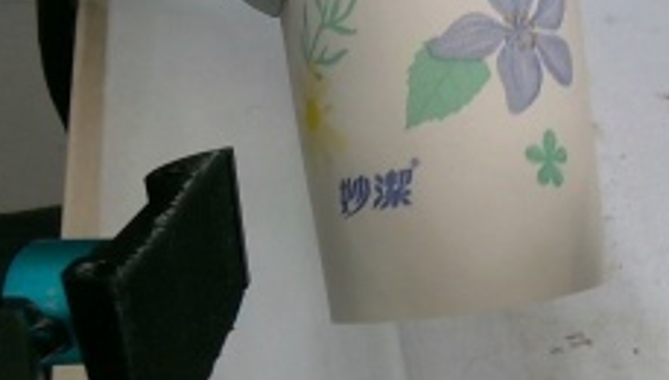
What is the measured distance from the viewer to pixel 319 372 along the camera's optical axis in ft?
0.69

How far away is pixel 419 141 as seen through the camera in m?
0.10

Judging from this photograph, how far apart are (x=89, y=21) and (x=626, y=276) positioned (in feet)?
0.88

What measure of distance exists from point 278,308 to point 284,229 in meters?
0.03

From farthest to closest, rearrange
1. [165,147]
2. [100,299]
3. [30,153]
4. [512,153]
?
[30,153] > [165,147] > [512,153] > [100,299]

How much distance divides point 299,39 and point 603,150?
0.670 feet

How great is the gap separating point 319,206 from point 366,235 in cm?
1.2

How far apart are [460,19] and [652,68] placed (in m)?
0.25

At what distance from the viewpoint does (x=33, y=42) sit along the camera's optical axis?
121.6 cm

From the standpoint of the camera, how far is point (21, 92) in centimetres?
114.4

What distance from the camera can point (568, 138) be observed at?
0.10m

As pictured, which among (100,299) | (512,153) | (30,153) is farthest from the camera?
(30,153)

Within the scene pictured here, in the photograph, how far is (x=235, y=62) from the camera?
30.1 centimetres

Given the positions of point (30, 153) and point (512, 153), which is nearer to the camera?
point (512, 153)

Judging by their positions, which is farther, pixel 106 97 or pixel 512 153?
pixel 106 97

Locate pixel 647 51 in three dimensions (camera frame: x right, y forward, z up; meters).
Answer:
(0.161, 0.312, 0.072)

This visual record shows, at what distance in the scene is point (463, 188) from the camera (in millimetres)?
95

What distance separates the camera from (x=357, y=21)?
0.328ft

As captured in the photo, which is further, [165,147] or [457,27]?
[165,147]

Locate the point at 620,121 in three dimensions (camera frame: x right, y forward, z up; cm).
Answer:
(13.2, 28.1, 3.2)

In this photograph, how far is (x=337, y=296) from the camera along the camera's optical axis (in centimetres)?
11.0

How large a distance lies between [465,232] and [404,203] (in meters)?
0.01

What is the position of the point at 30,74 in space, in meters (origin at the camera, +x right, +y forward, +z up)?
(-0.514, 1.170, 0.196)
